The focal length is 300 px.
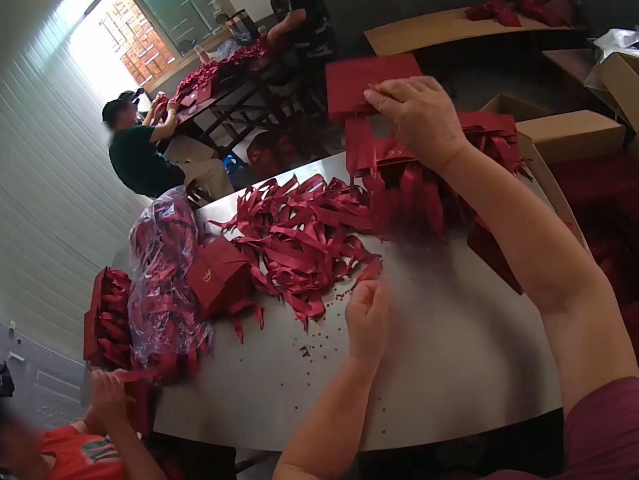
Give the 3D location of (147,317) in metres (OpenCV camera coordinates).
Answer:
(-0.395, 0.170, 0.578)

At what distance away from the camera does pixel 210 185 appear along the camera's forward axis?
6.286 feet

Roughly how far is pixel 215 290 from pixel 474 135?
22.63 inches

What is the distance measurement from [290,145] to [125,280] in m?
1.350

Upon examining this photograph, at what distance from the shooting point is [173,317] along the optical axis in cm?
59.4

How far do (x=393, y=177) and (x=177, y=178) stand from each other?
150.3 centimetres

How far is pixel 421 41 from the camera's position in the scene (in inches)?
56.39

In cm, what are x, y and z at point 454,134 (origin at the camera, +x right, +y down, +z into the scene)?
(15.5, -12.6, 30.8)

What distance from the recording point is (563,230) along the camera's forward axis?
0.720 ft

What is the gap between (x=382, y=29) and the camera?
5.885 feet

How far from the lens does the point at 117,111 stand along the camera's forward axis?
1.393 m

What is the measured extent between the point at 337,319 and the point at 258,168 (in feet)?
5.483

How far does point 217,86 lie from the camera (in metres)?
1.526

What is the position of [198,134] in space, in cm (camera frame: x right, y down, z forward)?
(-96.0, -82.1, 209.4)

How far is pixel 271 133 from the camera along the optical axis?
1.869 metres

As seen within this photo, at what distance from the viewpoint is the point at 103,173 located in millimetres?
1567
